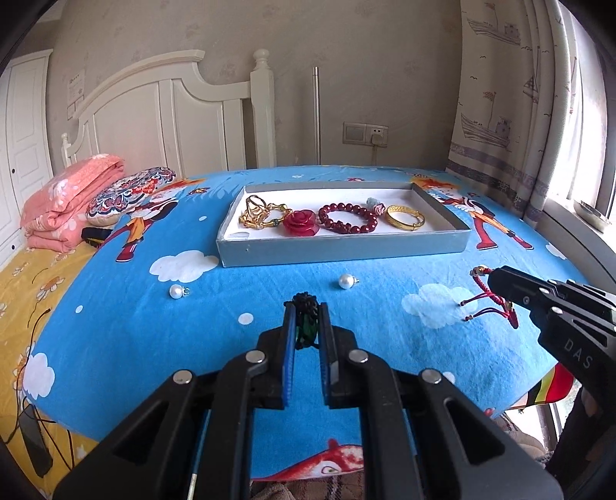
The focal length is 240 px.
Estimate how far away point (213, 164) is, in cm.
90.8
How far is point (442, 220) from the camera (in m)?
0.303
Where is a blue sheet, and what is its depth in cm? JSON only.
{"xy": [116, 335], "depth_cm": 15.8}
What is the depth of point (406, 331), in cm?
17.2
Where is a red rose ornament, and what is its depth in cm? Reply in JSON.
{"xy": [300, 223], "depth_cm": 27.9}
